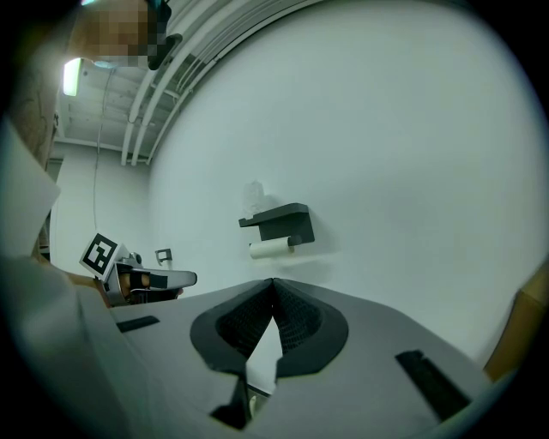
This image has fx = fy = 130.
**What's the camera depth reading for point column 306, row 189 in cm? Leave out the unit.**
33

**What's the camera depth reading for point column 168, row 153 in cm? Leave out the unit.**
107

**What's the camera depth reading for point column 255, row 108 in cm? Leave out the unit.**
44

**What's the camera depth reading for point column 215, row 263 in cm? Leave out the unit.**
54

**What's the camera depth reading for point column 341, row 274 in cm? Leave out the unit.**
28

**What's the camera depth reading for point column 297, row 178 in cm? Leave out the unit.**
35

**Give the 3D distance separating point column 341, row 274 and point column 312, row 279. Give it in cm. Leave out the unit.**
8

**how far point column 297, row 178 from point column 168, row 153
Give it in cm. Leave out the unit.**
151

